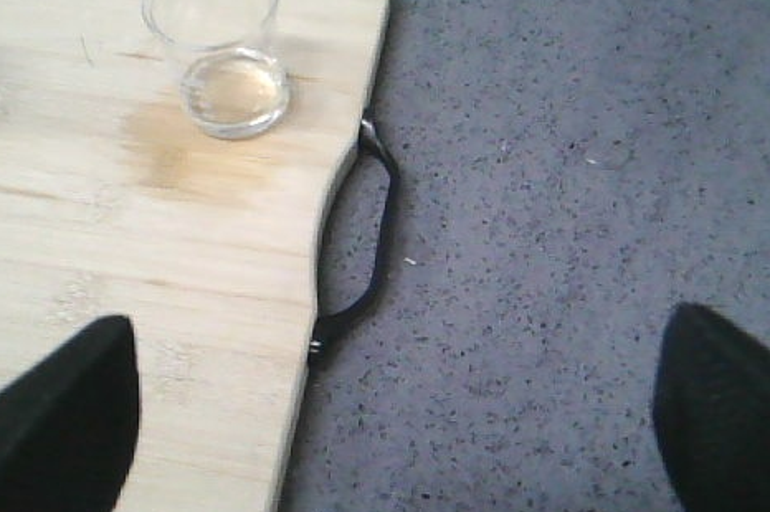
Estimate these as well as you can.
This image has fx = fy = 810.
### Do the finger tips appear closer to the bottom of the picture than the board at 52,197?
yes

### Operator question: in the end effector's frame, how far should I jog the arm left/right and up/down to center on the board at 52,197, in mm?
left 136 millimeters, then down 58 millimeters

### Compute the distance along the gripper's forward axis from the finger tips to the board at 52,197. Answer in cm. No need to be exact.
about 19 centimeters

